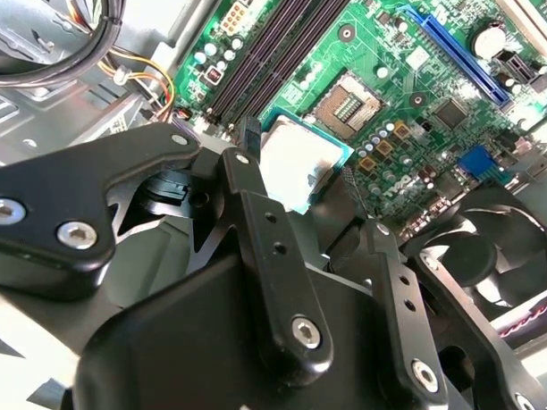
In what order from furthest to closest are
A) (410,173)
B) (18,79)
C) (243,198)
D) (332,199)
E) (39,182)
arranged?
(410,173), (18,79), (332,199), (243,198), (39,182)

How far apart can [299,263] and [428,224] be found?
22.2cm

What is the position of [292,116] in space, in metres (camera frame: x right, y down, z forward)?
(0.007, -0.035, 0.138)

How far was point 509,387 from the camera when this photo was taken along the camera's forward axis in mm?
86

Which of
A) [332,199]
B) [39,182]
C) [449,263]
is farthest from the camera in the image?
[449,263]

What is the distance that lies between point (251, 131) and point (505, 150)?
0.755ft

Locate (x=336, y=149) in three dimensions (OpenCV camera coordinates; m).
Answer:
(0.026, -0.023, 0.145)

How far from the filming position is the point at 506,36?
0.792ft

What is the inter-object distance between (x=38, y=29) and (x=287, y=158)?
18.1 cm

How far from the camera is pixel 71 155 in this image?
0.08 m

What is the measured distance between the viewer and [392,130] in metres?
0.28

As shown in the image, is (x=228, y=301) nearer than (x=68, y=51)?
Yes

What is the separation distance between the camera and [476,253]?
0.22 meters

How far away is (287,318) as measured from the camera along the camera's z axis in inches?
2.59

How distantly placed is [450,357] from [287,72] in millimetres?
210

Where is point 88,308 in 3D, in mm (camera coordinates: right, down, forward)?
(-35, 20, 66)

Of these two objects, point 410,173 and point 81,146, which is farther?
point 410,173

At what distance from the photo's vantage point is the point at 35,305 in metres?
0.06

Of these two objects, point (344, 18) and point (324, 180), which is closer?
point (324, 180)

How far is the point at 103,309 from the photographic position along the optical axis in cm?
6.7

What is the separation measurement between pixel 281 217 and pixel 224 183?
0.02m

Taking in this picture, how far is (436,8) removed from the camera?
234 mm

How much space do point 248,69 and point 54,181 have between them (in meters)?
0.20
